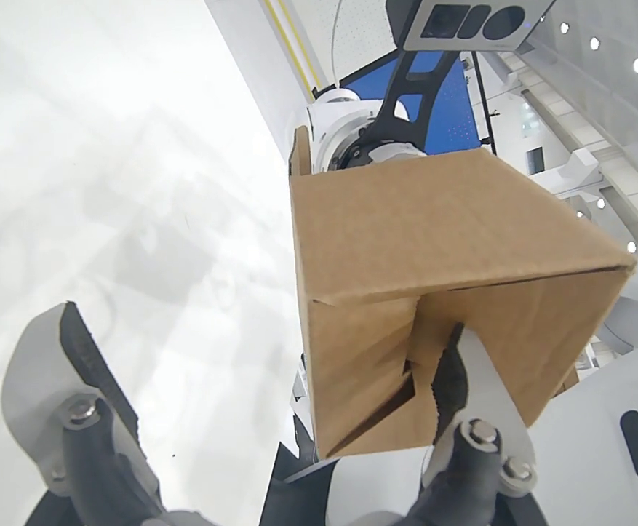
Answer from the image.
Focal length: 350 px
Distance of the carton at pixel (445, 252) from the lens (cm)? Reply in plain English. The distance from the camera to the carton at pixel (445, 252) is 9.2 cm.
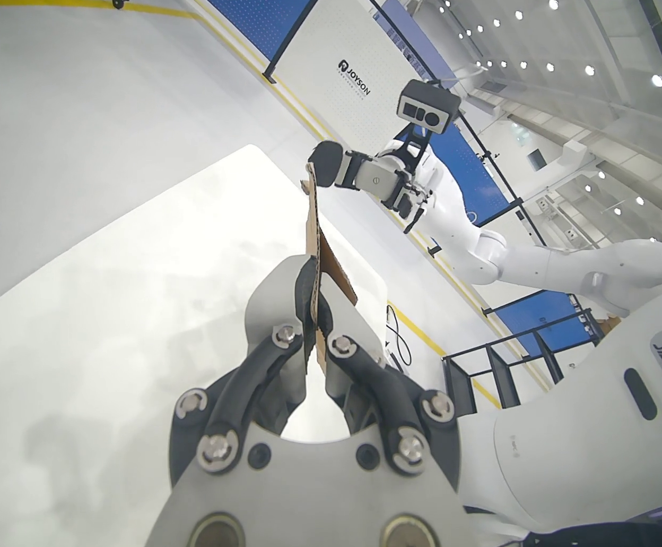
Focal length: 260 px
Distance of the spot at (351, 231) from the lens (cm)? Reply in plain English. The distance from the camera to the spot at (351, 231) is 225.8 cm.
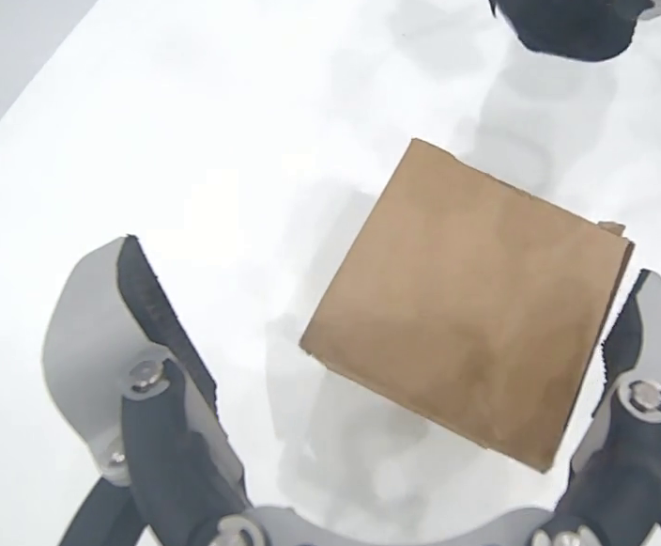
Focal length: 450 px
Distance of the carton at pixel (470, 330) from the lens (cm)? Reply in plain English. The distance from the camera to the carton at pixel (470, 330) is 13.9 cm.
